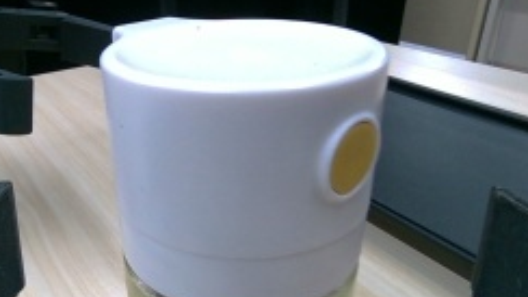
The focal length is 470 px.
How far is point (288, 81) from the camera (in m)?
0.08
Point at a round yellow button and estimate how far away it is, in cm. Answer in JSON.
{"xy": [358, 144], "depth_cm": 9.1}
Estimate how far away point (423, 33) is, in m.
1.73
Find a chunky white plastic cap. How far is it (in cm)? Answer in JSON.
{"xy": [243, 98], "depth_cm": 8.1}
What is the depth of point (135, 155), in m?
0.09
